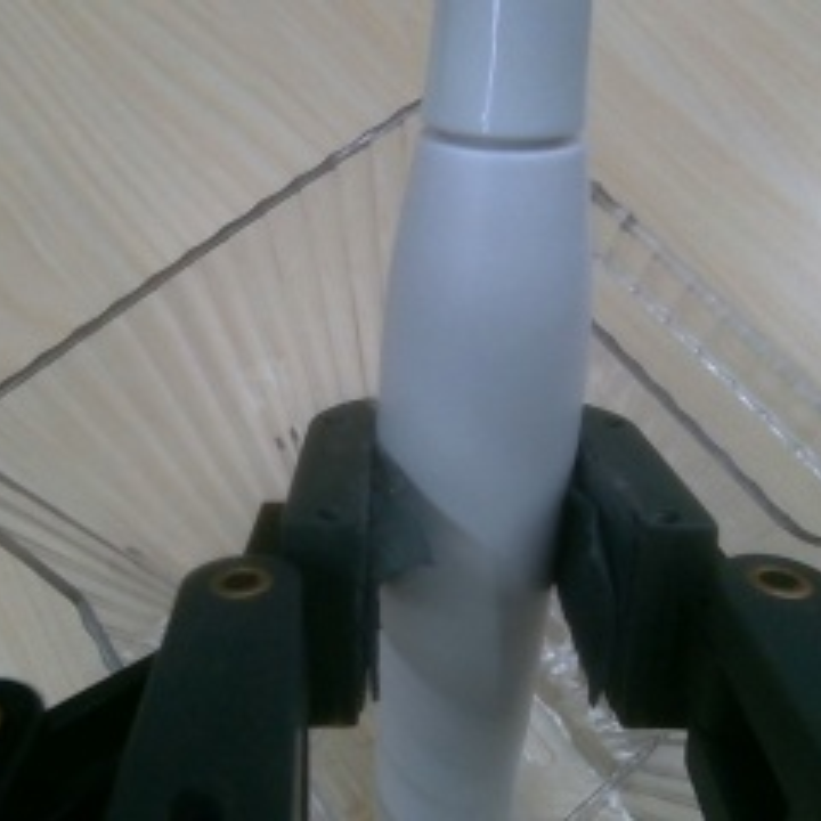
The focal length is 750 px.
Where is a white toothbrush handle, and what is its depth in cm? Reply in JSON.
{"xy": [480, 395], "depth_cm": 8.2}
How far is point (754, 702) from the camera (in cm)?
6.0
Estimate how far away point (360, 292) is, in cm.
23.3
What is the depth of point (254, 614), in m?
0.07
